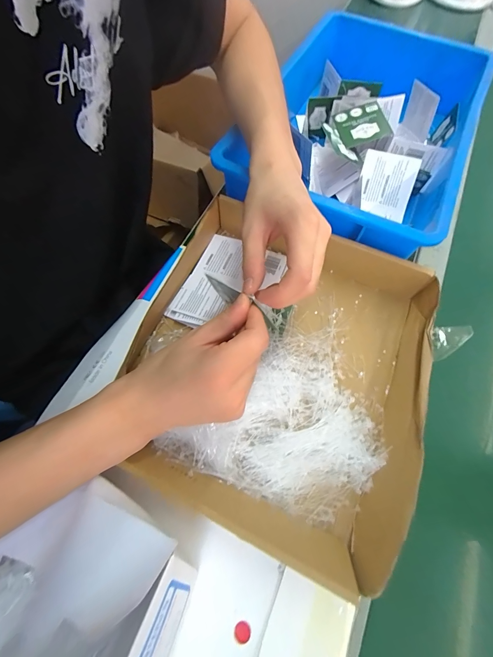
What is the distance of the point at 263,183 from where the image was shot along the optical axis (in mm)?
251

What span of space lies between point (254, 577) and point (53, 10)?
457 mm

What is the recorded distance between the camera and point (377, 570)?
0.706 ft

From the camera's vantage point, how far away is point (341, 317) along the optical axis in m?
0.345

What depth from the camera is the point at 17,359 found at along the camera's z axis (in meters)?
0.322

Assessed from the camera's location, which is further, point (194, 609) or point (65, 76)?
point (194, 609)

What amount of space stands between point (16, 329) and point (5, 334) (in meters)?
0.010

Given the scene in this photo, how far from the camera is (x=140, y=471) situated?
237 millimetres

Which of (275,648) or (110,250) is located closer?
(275,648)

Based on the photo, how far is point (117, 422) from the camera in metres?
0.218

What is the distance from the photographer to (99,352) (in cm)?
34.4

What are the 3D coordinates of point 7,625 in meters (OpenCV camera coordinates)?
(-0.159, 0.198, 0.191)

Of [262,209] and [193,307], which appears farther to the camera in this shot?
[193,307]

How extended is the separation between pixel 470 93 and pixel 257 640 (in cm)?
70.3

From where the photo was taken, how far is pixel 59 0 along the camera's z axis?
18.8cm

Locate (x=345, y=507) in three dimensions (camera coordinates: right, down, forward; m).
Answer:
(0.092, 0.167, 0.268)

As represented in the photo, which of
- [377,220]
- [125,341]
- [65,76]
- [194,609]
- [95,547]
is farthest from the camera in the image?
[125,341]

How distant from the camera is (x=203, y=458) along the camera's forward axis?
260 millimetres

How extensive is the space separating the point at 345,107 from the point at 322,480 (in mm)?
485

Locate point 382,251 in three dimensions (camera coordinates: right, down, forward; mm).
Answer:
(151, -86, 321)

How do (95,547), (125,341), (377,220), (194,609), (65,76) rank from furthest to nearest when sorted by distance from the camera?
(125,341)
(377,220)
(194,609)
(65,76)
(95,547)

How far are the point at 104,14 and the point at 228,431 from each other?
336mm

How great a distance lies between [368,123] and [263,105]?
177 millimetres
